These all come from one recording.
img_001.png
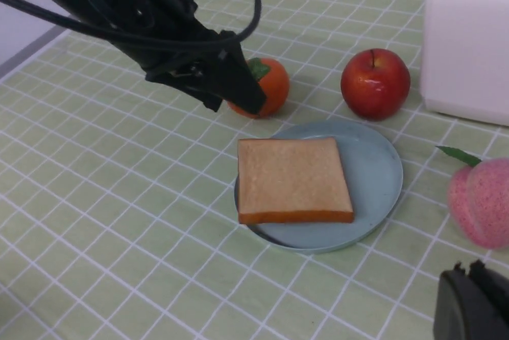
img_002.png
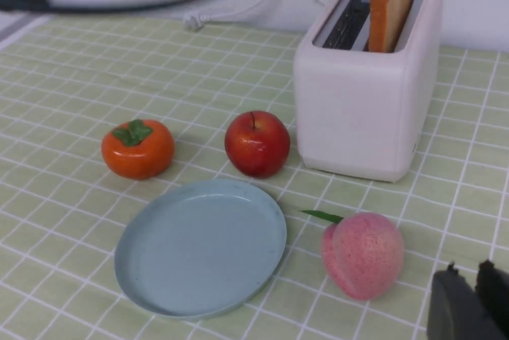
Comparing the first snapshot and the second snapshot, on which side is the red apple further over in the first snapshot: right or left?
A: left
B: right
B
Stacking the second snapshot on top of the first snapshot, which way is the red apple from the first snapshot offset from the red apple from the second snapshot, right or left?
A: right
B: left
A
